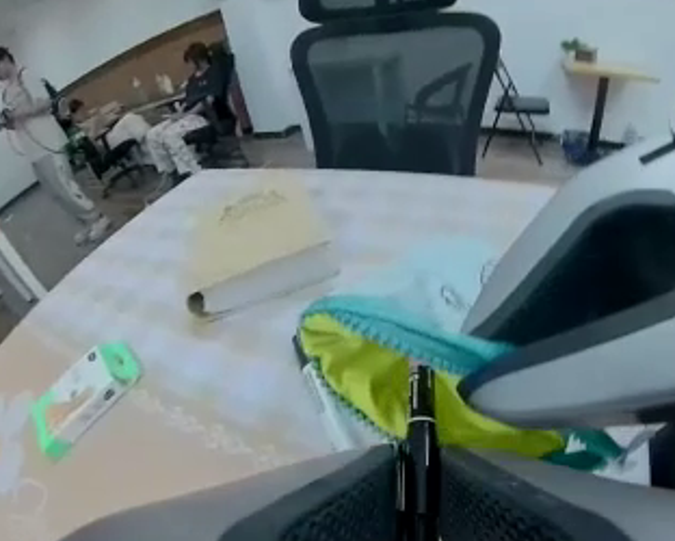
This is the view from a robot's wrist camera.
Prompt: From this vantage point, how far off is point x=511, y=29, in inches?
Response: 80.7 in

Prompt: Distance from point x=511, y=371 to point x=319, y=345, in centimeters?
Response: 6.9 cm

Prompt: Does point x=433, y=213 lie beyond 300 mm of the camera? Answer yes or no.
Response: Yes

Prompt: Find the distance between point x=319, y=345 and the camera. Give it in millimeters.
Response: 122 mm

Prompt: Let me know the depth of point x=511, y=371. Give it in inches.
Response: 3.3 in

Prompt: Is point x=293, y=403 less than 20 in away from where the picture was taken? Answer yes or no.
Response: Yes

